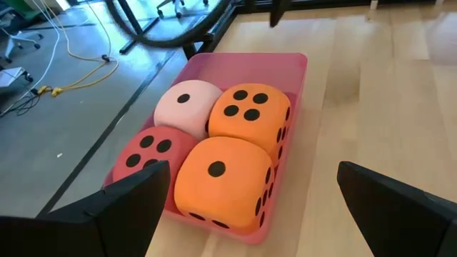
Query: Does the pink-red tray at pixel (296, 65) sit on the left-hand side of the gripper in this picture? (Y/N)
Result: N
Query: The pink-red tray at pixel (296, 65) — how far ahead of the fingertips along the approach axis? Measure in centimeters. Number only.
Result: 25.0
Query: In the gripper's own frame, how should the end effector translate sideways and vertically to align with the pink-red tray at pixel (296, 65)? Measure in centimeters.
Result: right: 8.5, up: 3.0
